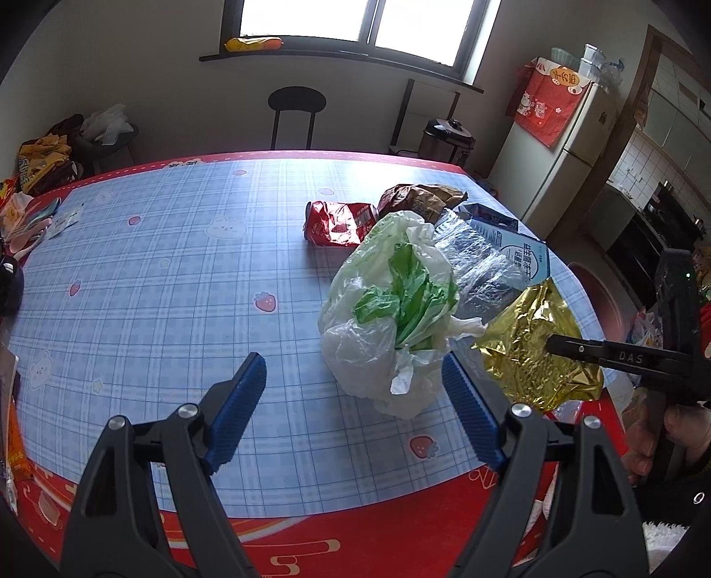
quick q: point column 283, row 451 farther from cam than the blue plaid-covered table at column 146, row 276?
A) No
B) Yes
A
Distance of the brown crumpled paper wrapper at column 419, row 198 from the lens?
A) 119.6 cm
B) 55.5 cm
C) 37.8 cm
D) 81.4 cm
C
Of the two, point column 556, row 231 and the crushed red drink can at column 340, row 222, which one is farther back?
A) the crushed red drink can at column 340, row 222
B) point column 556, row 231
B
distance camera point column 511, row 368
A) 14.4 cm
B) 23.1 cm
B
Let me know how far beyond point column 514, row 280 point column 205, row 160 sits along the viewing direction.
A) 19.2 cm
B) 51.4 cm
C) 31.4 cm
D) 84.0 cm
A
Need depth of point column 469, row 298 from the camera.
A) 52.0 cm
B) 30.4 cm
B
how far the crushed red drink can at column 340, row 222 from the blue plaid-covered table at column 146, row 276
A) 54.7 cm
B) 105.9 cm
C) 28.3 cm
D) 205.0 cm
C
